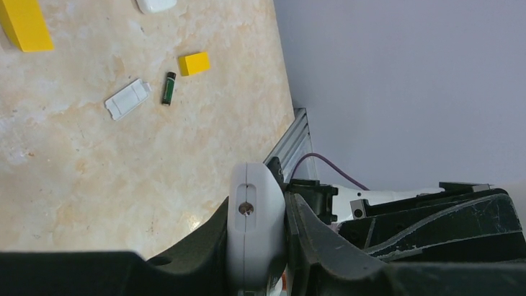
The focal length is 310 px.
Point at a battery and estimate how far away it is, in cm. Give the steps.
Position in the image: (168, 87)
Opposite edges: (166, 104), (172, 72)
Span in the image = √((172 − 166)² + (104 − 72)²) = 33 px
Actual span ≈ 4.2 cm
Depth = focal length × actual span ÷ span in the image = 310 × 4.2 ÷ 33 = 39.5 cm
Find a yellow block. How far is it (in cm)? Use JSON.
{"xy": [24, 4], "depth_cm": 23.9}
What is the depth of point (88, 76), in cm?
30.3
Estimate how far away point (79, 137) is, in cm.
29.9
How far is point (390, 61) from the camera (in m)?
0.678
